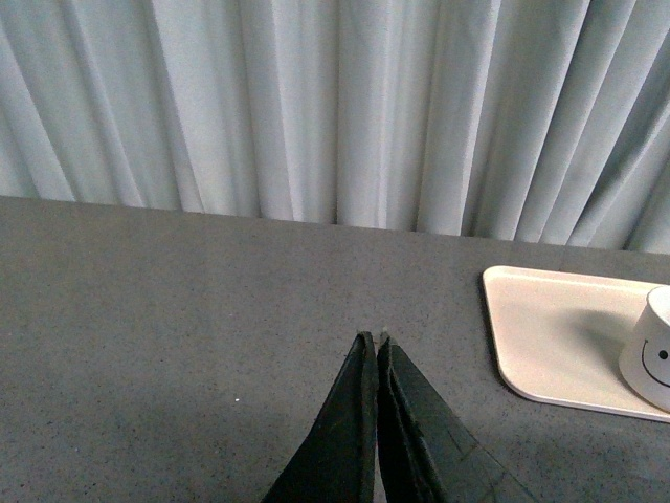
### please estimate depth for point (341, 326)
About 0.476 meters from the camera.

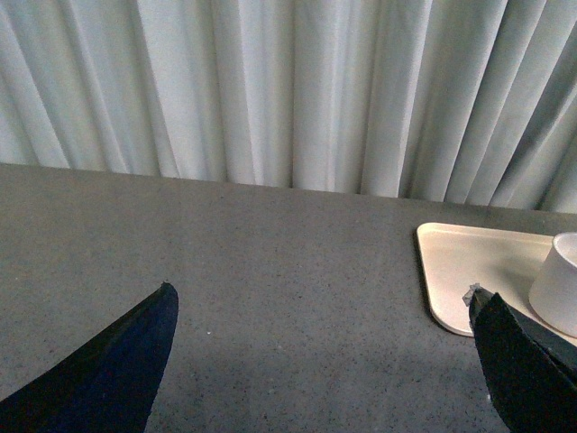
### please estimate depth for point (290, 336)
About 0.388 meters from the camera.

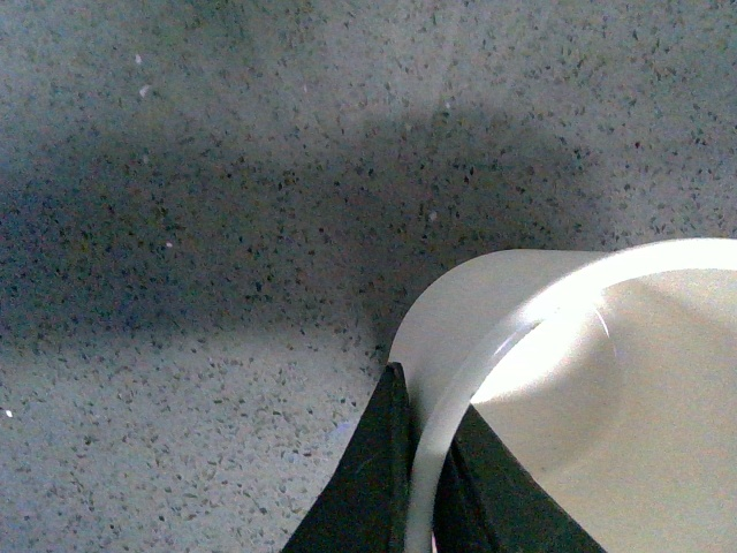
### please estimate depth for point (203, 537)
About 0.162 meters from the camera.

